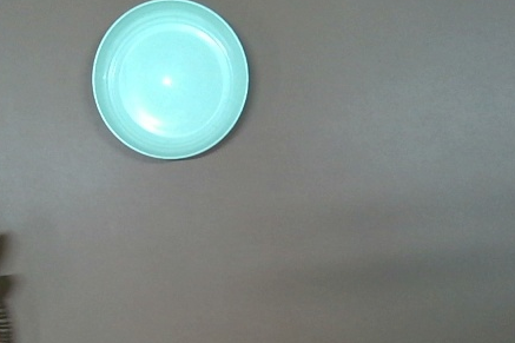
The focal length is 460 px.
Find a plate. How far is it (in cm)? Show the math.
Position in the image: (171, 66)
Edge pixels: (92, 78), (248, 78)
Size in pixels = 248 - 92 = 156 px
Physical size: about 19.8 cm
Distance from the camera = focal length * physical size / size in pixels = 460 * 19.8 / 156 = 58.4 cm
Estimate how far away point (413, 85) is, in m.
0.60
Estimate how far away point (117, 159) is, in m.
0.61
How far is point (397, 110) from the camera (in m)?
0.60
